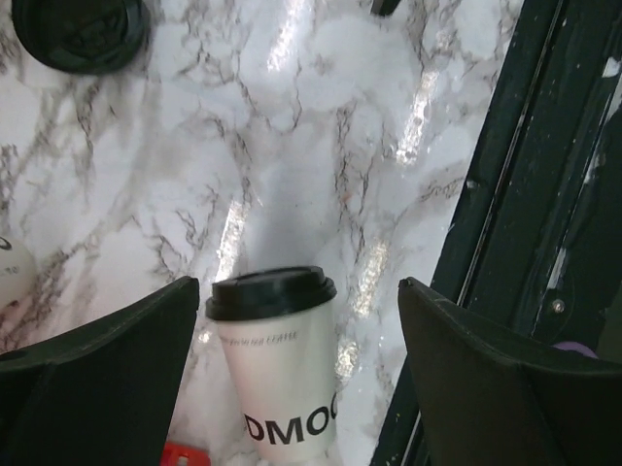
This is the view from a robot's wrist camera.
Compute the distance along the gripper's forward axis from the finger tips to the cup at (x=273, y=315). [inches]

0.7 inches or so.

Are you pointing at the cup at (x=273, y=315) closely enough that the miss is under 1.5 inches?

no

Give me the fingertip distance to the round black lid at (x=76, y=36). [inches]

Distance is 10.9 inches.

